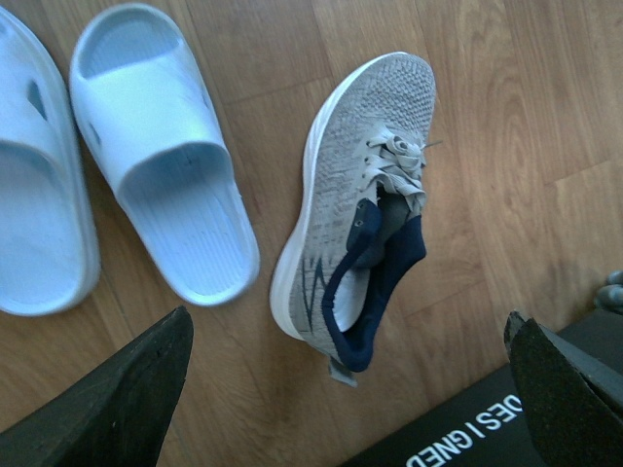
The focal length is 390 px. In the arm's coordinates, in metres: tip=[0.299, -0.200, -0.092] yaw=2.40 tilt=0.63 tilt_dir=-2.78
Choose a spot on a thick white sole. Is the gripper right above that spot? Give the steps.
Thick white sole: at (284, 276)
Where the gripper would land: (231, 269)
Offset right in the picture ≈ 0.043 m
Offset up in the picture ≈ -0.005 m
Picture right, in the arm's axes = (cos(yaw), sin(yaw)) = (cos(2.40), sin(2.40)) = (-0.737, 0.675)
Picture up, in the arm's axes = (-sin(yaw), cos(yaw)) = (-0.675, -0.737)
Move = offset right × picture right + offset up × picture up = 0.043 × (-0.737, 0.675) + (-0.005) × (-0.675, -0.737) = (-0.028, 0.033) m
Target = tip + move = (0.299, -0.200) + (-0.028, 0.033) = (0.271, -0.167) m
Length of the move = √((-0.028)² + 0.033²) = 0.043 m
Lined up (within 0.02 m)? 0.043 ≥ 0.02, so no
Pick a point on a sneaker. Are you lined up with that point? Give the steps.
Sneaker: at (355, 240)
Where the gripper would land: (231, 269)
Offset right in the picture ≈ 0.070 m
Offset up in the picture ≈ 0.025 m
Picture right, in the arm's axes = (cos(yaw), sin(yaw)) = (cos(2.40), sin(2.40)) = (-0.737, 0.675)
Picture up, in the arm's axes = (-sin(yaw), cos(yaw)) = (-0.675, -0.737)
Move = offset right × picture right + offset up × picture up = 0.070 × (-0.737, 0.675) + 0.025 × (-0.675, -0.737) = (-0.068, 0.029) m
Target = tip + move = (0.299, -0.200) + (-0.068, 0.029) = (0.231, -0.171) m
Length of the move = √((-0.068)² + 0.029²) = 0.074 m
Lined up (within 0.02 m)? 0.074 ≥ 0.02, so no
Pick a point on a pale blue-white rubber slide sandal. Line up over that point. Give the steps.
Pale blue-white rubber slide sandal: at (143, 109)
Where the gripper would land: (231, 269)
Offset right in the picture ≈ -0.068 m
Offset up in the picture ≈ 0.111 m
Picture right, in the arm's axes = (cos(yaw), sin(yaw)) = (cos(2.40), sin(2.40)) = (-0.737, 0.675)
Picture up, in the arm's axes = (-sin(yaw), cos(yaw)) = (-0.675, -0.737)
Move = offset right × picture right + offset up × picture up = -0.068 × (-0.737, 0.675) + 0.111 × (-0.675, -0.737) = (-0.025, -0.128) m
Target = tip + move = (0.299, -0.200) + (-0.025, -0.128) = (0.274, -0.328) m
Length of the move = √((-0.025)² + (-0.128)²) = 0.130 m
Lined up to begin with (within 0.02 m)? 0.130 ≥ 0.02, so no
